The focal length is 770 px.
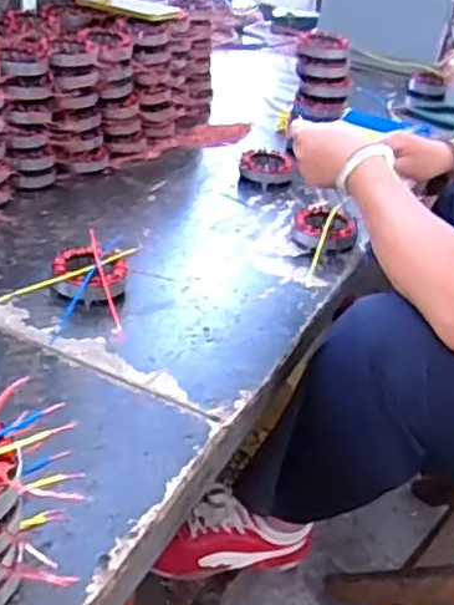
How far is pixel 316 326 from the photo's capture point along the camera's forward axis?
34.89 inches

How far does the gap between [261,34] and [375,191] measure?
125.8 centimetres

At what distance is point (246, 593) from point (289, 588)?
67mm

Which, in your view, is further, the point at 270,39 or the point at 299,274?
the point at 270,39

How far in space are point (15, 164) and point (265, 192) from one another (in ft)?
1.219

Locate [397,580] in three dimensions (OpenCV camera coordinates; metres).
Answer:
(0.245, 0.401, 1.128)

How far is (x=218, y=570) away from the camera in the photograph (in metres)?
1.016

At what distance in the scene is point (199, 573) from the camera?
1.009 meters

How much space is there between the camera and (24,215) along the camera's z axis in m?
1.007

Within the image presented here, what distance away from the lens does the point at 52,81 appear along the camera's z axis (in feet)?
3.370

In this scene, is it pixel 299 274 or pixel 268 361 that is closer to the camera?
pixel 268 361

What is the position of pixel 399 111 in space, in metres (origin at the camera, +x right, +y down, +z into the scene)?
(0.344, -0.381, 1.555)

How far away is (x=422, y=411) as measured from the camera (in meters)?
0.762

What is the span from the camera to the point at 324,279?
94.6 centimetres

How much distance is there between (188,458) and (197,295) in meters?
0.279

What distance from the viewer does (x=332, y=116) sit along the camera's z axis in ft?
4.156

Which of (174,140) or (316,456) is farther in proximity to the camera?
(174,140)

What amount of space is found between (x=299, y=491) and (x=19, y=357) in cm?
34.7

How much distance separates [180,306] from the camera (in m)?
0.863

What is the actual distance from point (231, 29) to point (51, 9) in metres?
0.747

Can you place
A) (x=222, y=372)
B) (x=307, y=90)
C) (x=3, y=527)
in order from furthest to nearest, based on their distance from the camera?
1. (x=307, y=90)
2. (x=222, y=372)
3. (x=3, y=527)

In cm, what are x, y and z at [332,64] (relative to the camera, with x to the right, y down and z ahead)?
(16.7, -37.8, 123.1)

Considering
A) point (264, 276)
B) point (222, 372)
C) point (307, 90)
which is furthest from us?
point (307, 90)
